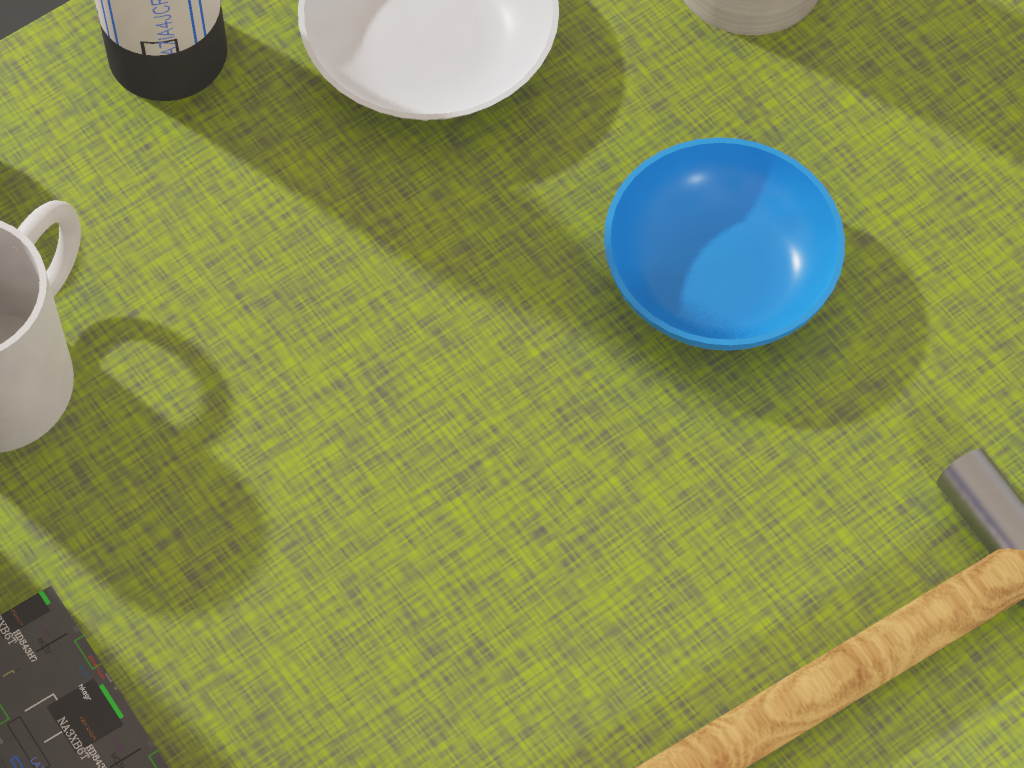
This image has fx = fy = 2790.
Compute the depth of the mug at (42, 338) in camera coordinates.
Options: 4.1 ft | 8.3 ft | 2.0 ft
4.1 ft
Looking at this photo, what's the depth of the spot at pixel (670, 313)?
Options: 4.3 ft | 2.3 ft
4.3 ft
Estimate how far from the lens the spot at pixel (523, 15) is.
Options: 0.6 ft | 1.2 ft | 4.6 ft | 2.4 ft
4.6 ft
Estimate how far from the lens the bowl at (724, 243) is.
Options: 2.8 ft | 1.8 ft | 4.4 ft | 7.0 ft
4.4 ft
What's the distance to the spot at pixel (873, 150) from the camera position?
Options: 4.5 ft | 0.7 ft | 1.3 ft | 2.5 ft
4.5 ft
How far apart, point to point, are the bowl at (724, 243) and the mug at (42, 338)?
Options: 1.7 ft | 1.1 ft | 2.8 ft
1.1 ft
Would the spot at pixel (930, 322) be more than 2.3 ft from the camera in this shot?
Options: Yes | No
Yes
